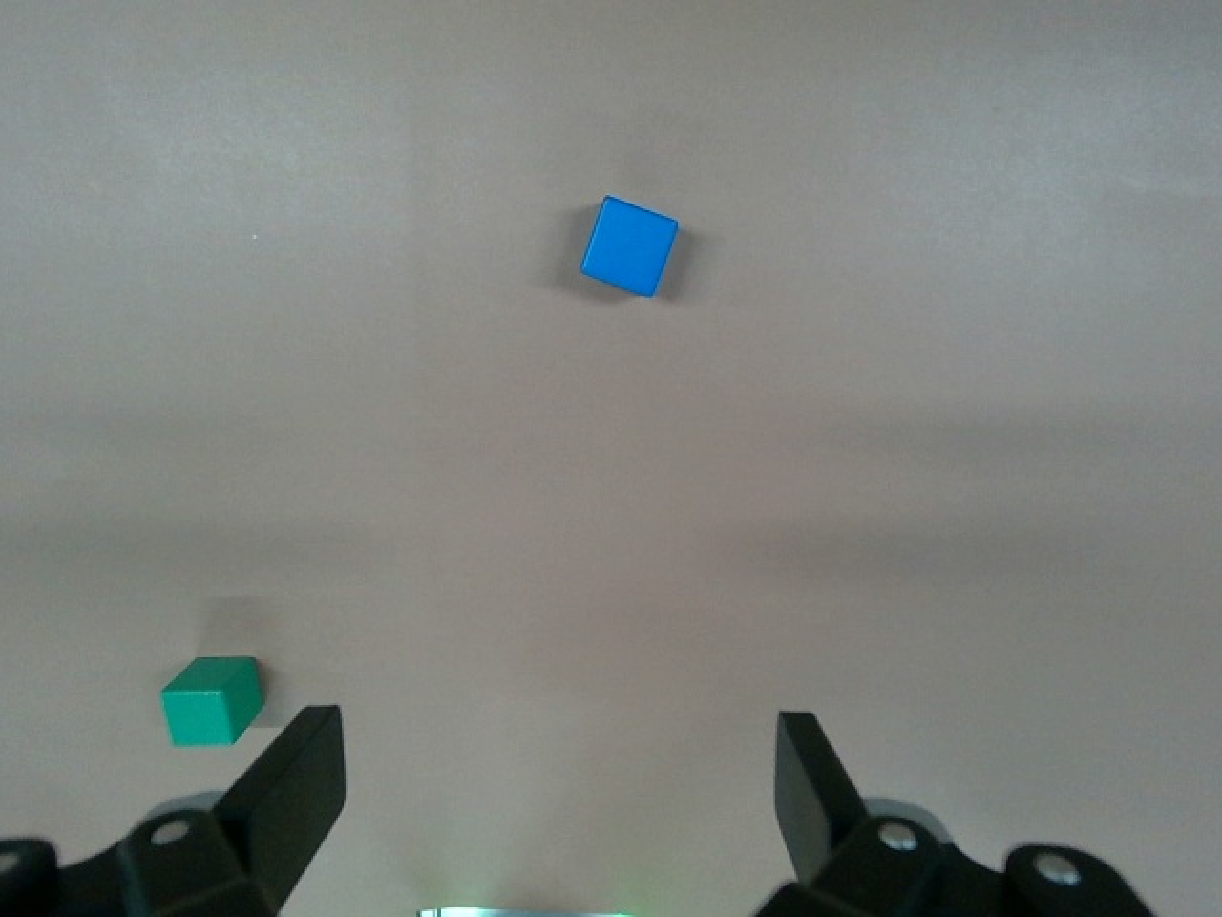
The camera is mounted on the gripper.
The small matte bright blue cube at x=634, y=237 — how wide is it in reality? Approximately 4.8 cm
Tell me how far into the scene the small matte bright blue cube at x=634, y=237 sits, measured from the camera. Approximately 46.1 cm
